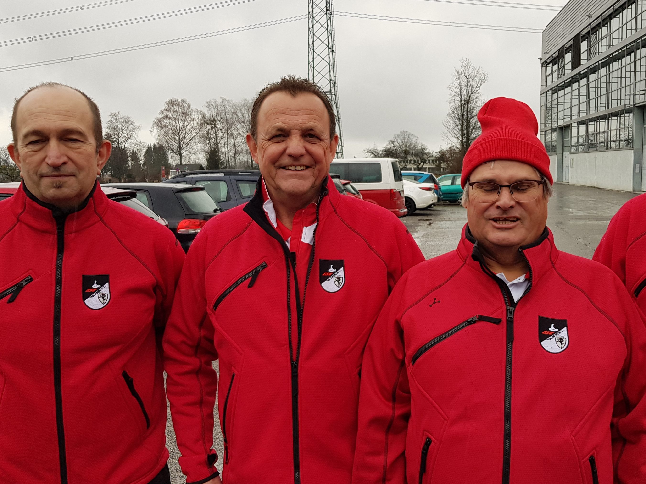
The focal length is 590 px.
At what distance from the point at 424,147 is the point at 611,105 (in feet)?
117

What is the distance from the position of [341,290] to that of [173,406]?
73 cm

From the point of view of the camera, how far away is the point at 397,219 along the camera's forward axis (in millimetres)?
2213

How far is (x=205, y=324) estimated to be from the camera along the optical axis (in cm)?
214

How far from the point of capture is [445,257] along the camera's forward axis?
5.98 ft

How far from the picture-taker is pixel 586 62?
4440cm

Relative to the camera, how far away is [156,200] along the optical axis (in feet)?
29.5

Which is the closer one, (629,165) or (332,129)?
(332,129)

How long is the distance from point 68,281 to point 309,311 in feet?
2.58

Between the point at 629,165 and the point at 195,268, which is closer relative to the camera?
the point at 195,268

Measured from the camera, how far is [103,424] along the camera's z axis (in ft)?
6.52

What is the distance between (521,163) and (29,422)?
1728 millimetres

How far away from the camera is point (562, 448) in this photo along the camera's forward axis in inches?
59.4

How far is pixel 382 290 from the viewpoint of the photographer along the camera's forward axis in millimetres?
1996

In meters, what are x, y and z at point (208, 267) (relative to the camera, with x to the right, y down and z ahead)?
(-0.39, 0.09, 2.09)

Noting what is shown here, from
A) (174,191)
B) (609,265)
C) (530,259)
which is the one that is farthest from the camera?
(174,191)

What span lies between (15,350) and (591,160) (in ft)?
152

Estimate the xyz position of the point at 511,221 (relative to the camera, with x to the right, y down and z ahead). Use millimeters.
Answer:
(552, -61, 1693)

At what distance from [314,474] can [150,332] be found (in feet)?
2.59

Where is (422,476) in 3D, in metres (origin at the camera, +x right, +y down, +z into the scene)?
(0.29, 0.68, 1.68)

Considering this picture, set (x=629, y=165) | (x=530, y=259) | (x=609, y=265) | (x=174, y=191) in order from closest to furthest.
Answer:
1. (x=530, y=259)
2. (x=609, y=265)
3. (x=174, y=191)
4. (x=629, y=165)

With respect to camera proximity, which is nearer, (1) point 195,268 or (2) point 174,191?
(1) point 195,268

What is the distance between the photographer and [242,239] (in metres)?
2.07
